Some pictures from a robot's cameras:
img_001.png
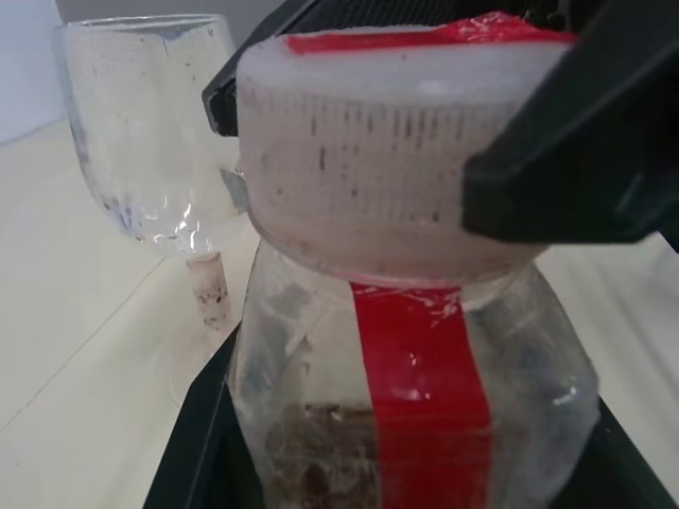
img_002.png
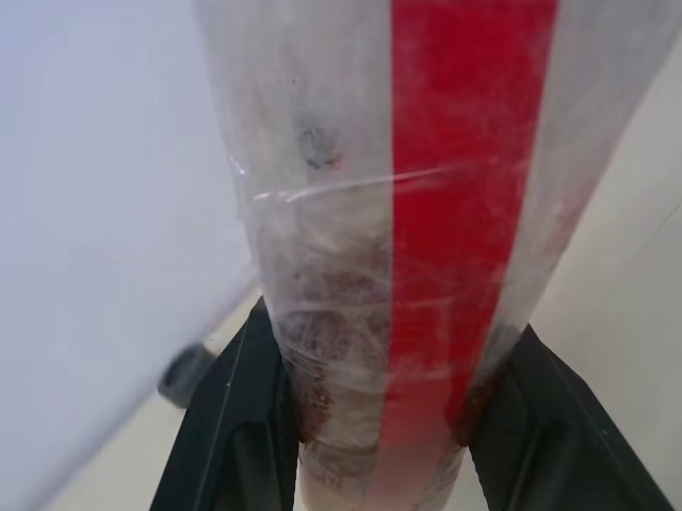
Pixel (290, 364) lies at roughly 6.4 cm from the camera.
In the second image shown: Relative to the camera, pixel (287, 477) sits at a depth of 6.5 cm.
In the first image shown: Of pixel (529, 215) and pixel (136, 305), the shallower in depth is pixel (529, 215).
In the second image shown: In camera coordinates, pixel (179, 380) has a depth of 40.1 cm.
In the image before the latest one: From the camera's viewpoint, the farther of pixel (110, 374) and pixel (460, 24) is pixel (110, 374).
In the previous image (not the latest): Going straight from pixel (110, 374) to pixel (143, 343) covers 2.5 cm.
